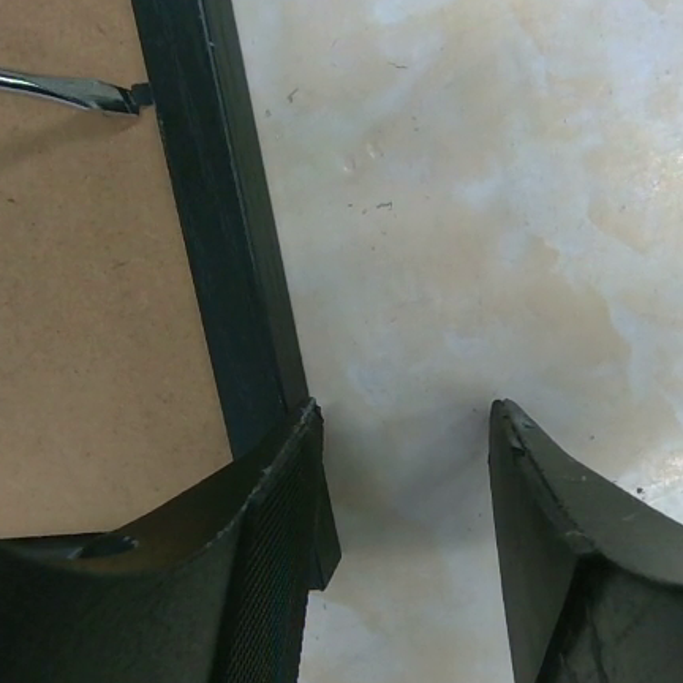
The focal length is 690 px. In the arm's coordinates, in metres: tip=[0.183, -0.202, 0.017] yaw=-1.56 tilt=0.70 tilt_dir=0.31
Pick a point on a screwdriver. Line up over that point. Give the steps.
Screwdriver: at (62, 92)
Spot straight below the gripper: (414, 409)
Gap right in the picture ≈ -0.078 m
Gap up in the picture ≈ 0.071 m
Picture right, in the arm's axes = (cos(yaw), sin(yaw)) = (cos(-1.56), sin(-1.56)) = (0.011, -1.000)
Picture up, in the arm's axes = (-sin(yaw), cos(yaw)) = (1.000, 0.011)
Move = gap right * picture right + gap up * picture up = -0.078 * (0.011, -1.000) + 0.071 * (1.000, 0.011) = (0.070, 0.079) m
Goal = tip + move = (0.183, -0.202) + (0.070, 0.079) = (0.253, -0.123) m
Distance to move = sqrt(0.070^2 + 0.079^2) = 0.106 m
Lined up before moving (within 0.02 m)? 0.106 >= 0.02, so no
